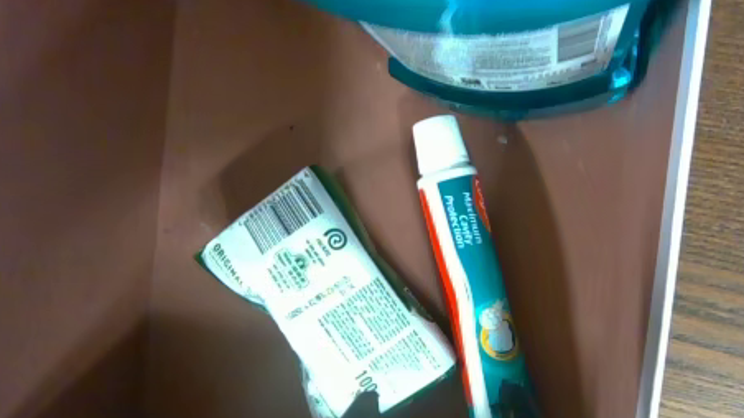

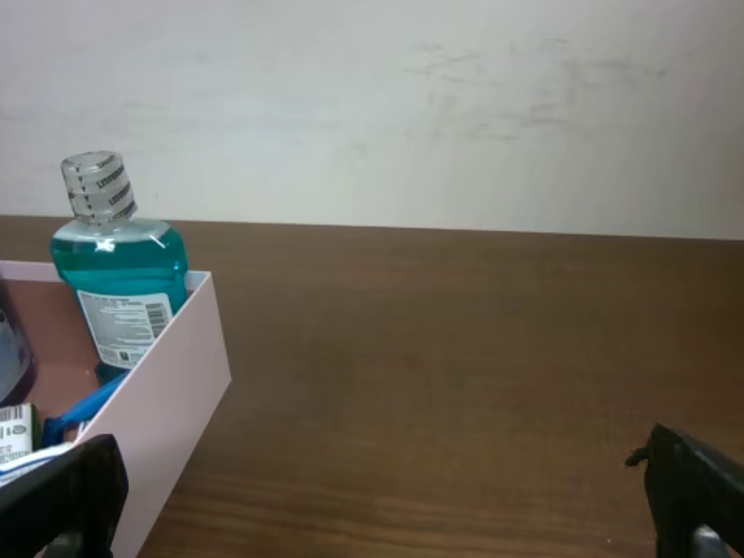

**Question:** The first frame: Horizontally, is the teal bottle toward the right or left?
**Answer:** right

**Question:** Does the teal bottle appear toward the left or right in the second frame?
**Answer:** left

